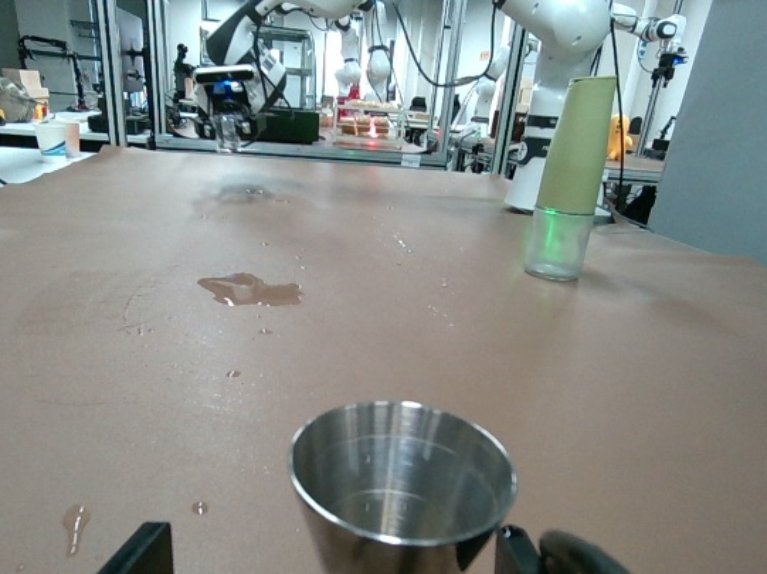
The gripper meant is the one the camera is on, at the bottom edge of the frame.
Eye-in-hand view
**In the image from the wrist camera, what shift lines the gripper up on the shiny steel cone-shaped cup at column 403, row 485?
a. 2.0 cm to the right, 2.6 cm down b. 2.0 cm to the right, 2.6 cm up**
b. 2.0 cm to the right, 2.6 cm up

